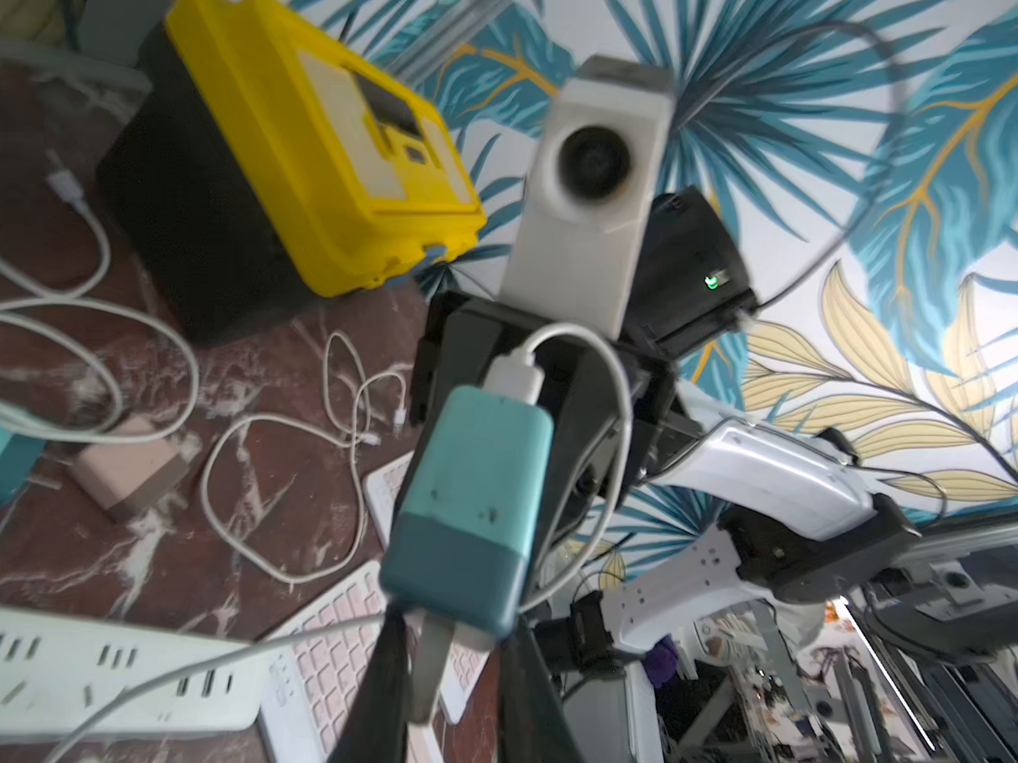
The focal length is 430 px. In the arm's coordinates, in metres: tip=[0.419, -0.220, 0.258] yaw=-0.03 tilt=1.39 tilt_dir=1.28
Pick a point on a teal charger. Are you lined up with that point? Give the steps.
Teal charger: pixel (455, 562)
Going straight down, the gripper lands at: (29, 725)
Offset right in the picture ≈ -0.019 m, after correcting for the viewing angle (in raw pixels, the point is right of the landing spot)
Offset up in the picture ≈ 0.002 m
Picture right, in the arm's axes = (cos(yaw), sin(yaw)) = (cos(-0.03), sin(-0.03)) = (1.000, -0.030)
Picture up, in the arm's axes = (-sin(yaw), cos(yaw)) = (0.030, 1.000)
Move = offset right × picture right + offset up × picture up = -0.019 × (1.000, -0.030) + 0.002 × (0.030, 1.000) = (-0.019, 0.003) m
Target = tip + move = (0.419, -0.220) + (-0.019, 0.003) = (0.400, -0.217) m
Length of the move = √((-0.019)² + 0.003²) = 0.019 m
Lined up (within 0.02 m)? 0.019 < 0.02, so yes
